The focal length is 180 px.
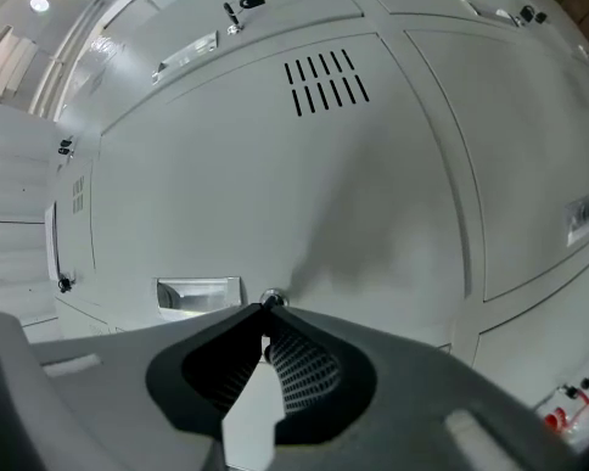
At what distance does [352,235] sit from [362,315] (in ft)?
0.20

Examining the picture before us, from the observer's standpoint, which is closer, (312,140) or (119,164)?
(312,140)

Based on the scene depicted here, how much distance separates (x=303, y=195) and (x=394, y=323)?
118 mm

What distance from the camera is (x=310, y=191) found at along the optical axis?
132 millimetres

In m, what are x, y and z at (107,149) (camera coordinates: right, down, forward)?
(-0.279, -0.126, 0.174)

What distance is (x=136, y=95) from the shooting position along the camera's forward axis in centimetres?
15.9

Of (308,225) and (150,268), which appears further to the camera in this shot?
(150,268)

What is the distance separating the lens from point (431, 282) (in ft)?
0.40

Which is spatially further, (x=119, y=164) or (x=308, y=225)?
(x=119, y=164)

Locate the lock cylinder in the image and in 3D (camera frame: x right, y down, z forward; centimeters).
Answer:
[269,301], at (-1.9, 5.2, 14.0)

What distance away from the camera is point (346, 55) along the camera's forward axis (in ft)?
0.38

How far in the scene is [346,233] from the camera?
12.9 cm

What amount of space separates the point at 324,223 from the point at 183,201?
13.0 centimetres

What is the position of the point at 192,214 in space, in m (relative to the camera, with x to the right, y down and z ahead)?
(-0.092, -0.018, 0.151)

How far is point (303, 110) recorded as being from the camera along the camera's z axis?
127mm

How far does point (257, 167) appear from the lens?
137 mm

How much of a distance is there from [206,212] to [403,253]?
0.525ft

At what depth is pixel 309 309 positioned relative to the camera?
0.14 metres
